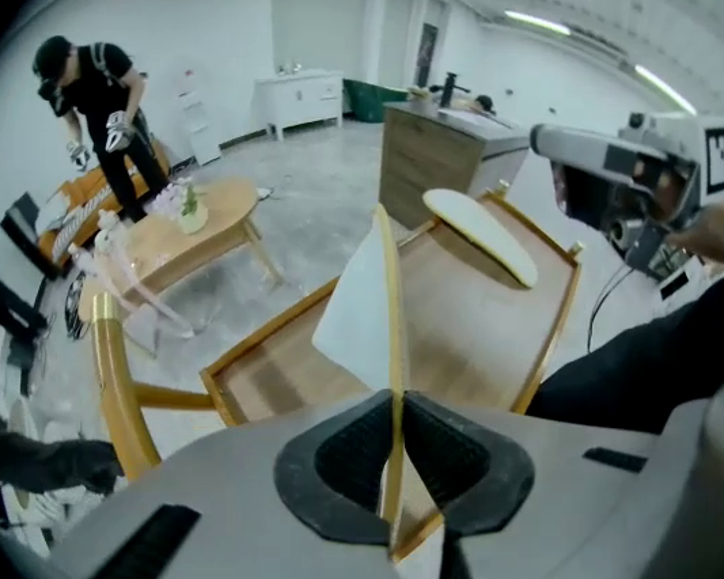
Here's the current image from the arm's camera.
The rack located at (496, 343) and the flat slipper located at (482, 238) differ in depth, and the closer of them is the rack.
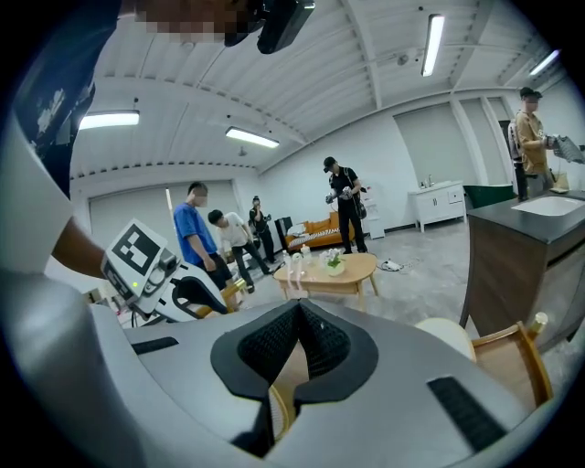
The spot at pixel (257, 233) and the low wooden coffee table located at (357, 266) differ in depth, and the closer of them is the low wooden coffee table located at (357, 266).
